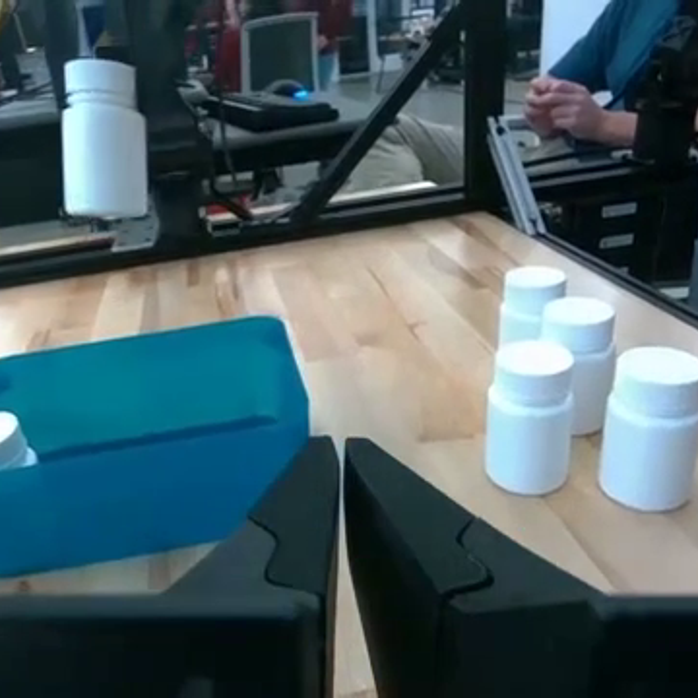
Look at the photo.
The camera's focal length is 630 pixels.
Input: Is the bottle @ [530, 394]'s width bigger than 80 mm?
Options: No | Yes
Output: No
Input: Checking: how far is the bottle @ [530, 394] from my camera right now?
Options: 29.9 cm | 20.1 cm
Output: 29.9 cm
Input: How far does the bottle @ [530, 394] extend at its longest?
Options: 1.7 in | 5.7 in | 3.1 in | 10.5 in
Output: 3.1 in
